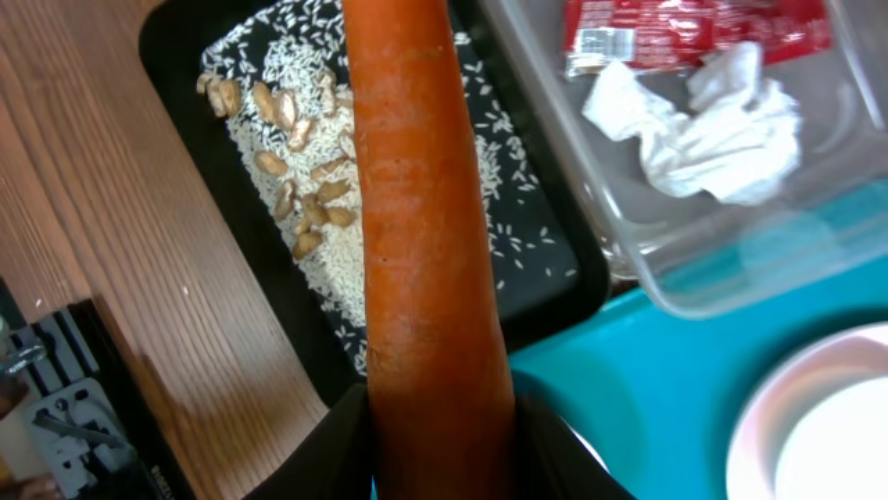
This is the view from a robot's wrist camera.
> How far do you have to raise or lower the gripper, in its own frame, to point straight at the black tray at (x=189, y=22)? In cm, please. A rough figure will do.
Up 8 centimeters
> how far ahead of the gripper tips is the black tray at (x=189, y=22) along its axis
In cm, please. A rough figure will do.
25 centimeters
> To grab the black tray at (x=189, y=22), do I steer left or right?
Left
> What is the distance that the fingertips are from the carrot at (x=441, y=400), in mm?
18 millimeters
